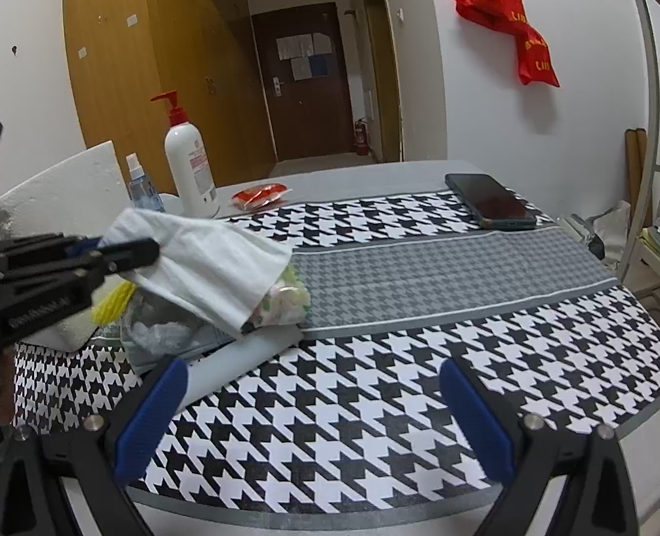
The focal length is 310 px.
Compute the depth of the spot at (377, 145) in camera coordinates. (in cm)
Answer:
295.8 centimeters.
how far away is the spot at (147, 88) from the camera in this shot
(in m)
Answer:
1.076 meters.
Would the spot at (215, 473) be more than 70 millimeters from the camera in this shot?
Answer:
Yes.
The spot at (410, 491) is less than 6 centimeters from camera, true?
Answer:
No.
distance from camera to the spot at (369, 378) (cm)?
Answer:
17.1 centimeters.
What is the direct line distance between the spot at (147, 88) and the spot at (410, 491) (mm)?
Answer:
1650 millimeters.
